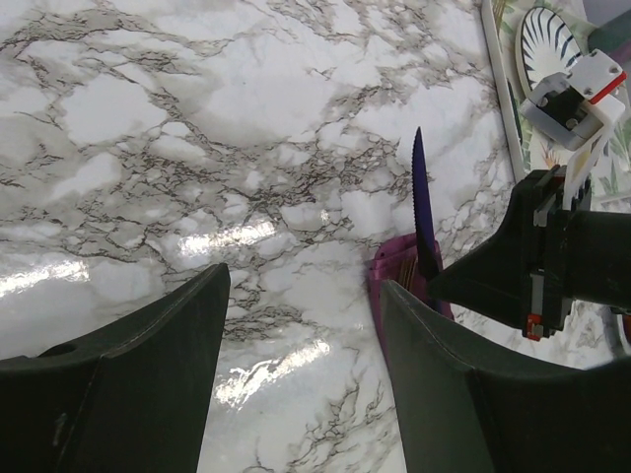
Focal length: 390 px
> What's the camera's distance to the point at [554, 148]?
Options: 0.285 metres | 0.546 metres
0.546 metres
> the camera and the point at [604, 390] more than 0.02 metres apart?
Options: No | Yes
Yes
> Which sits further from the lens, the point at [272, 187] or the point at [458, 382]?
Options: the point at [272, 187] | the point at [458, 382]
the point at [272, 187]
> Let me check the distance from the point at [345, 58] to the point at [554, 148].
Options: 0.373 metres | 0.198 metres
0.373 metres
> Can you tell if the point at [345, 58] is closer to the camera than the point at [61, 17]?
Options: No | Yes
No
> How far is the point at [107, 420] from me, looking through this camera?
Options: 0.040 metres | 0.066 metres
0.066 metres
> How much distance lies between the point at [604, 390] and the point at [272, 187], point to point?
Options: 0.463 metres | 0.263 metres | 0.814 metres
0.263 metres
